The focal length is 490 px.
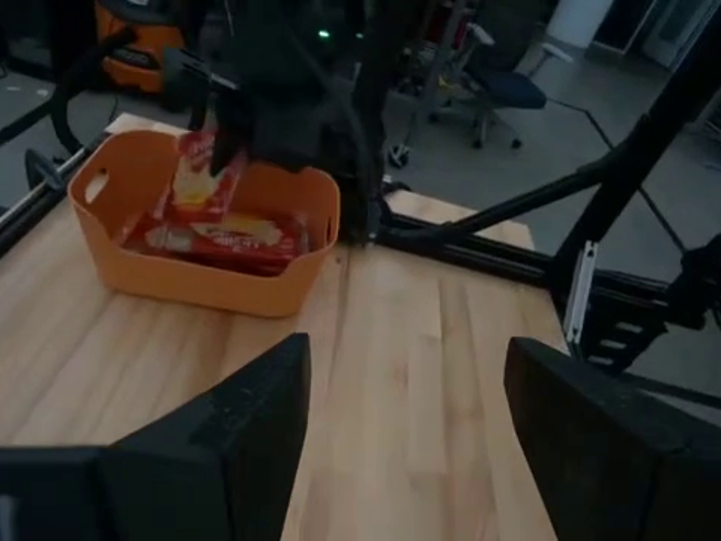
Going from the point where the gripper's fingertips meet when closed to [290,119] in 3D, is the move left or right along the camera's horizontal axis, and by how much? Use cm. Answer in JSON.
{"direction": "left", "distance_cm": 7.0}

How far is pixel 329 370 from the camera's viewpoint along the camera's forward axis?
54.8 centimetres

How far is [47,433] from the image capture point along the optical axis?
16.45 inches

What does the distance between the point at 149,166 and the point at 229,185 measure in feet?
0.615

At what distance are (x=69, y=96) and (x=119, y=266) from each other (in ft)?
7.558

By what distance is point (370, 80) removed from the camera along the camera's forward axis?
592 mm

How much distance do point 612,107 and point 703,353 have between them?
352.6 centimetres

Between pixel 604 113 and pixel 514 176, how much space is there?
2.390 meters

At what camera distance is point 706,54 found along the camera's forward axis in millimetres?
537

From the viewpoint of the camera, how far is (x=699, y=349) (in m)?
2.374

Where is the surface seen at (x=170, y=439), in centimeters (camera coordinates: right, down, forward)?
(-2.4, 2.2, 6.2)

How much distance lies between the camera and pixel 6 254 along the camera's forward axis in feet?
1.805

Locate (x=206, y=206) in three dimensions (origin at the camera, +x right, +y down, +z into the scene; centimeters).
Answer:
(-15.9, -6.6, 50.7)

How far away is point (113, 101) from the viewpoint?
256.3 centimetres

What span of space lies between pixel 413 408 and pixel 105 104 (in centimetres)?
260.5

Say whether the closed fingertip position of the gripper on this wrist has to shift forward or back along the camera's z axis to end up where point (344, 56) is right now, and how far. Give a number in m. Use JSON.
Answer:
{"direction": "forward", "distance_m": 0.285}

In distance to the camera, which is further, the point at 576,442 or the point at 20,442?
the point at 20,442

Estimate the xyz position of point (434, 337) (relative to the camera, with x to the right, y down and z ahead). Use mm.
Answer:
(97, 87, 633)

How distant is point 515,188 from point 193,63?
293.5 centimetres

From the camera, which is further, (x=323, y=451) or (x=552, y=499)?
(x=323, y=451)

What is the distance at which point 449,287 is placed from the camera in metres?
0.719

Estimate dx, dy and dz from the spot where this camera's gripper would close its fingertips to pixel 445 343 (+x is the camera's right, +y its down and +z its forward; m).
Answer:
(0.098, 0.074, 0.519)

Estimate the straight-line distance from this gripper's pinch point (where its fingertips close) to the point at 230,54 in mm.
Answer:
355

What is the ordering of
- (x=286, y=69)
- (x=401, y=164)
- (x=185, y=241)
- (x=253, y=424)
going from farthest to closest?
(x=401, y=164) → (x=185, y=241) → (x=286, y=69) → (x=253, y=424)

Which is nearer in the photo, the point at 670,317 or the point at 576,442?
the point at 576,442

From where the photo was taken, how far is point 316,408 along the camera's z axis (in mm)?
506

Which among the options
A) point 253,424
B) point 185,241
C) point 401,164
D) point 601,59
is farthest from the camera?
point 601,59
